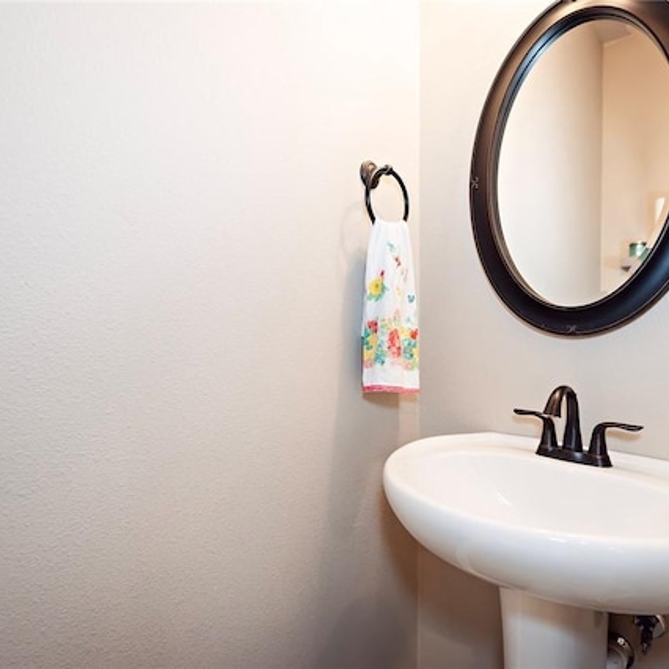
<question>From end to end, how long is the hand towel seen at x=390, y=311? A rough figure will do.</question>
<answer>It's 353 millimeters long.</answer>
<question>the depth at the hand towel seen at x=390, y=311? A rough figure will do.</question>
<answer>1184 millimeters.</answer>
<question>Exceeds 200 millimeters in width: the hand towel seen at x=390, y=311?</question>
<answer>nope</answer>
